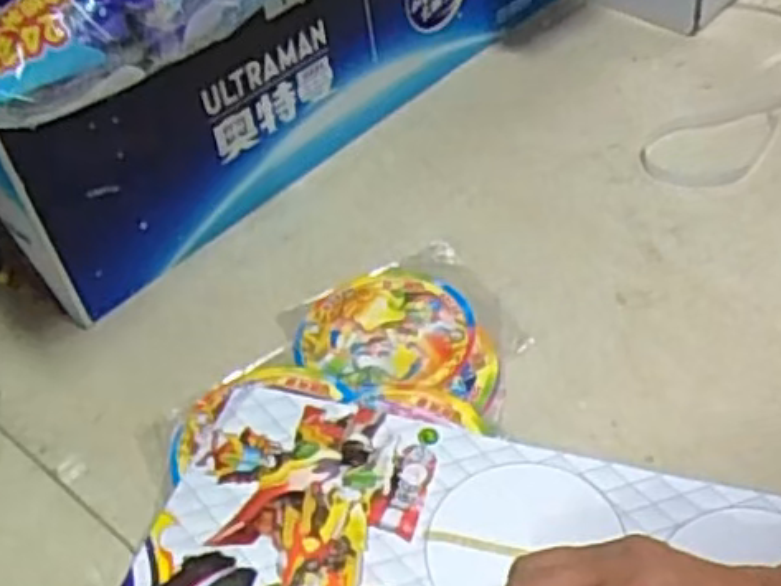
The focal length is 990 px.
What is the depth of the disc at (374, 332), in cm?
53.9
